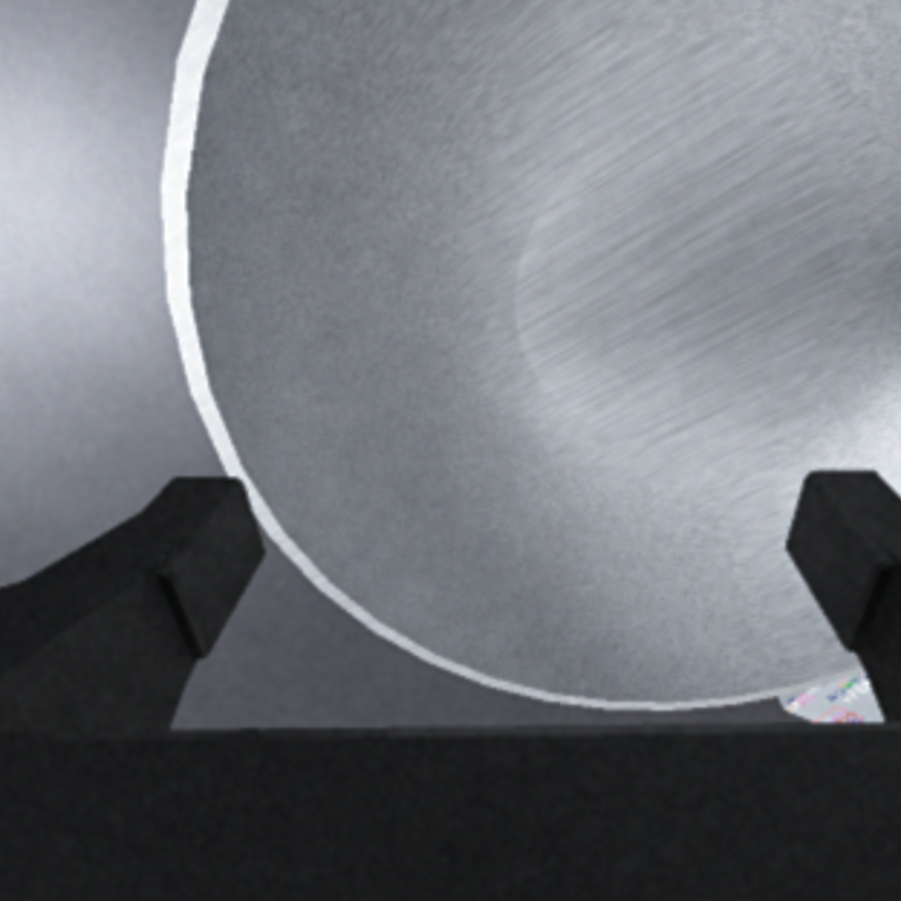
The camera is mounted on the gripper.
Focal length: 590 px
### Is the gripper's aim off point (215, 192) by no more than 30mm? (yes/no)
No

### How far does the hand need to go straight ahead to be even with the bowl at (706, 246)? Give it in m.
0.066m

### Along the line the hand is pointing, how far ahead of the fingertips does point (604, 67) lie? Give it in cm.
6.3cm

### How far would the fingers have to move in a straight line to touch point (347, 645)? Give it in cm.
14.4cm

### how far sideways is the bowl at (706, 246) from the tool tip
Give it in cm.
Right: 4.1cm

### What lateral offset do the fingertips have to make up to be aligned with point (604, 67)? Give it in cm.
Right: 1.6cm

